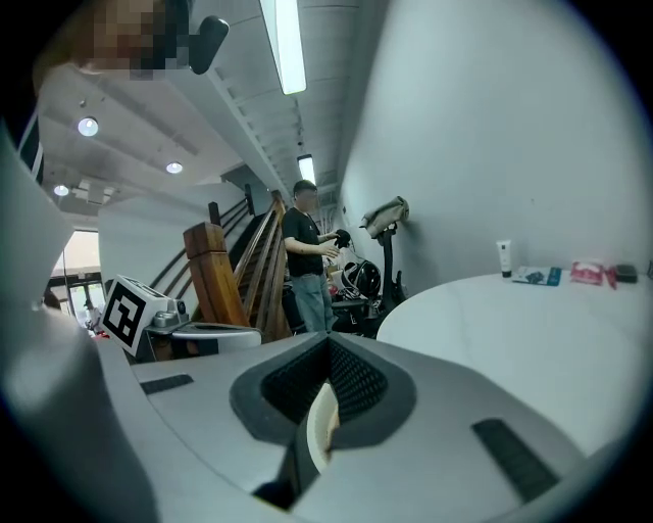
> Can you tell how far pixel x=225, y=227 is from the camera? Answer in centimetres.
275.9 cm
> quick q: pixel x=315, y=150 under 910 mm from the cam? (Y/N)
N
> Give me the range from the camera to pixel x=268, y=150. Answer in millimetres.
1730 mm
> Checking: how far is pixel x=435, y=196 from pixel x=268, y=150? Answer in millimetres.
2028 mm
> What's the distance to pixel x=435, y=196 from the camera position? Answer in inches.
27.9 in
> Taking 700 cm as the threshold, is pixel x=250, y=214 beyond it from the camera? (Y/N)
N
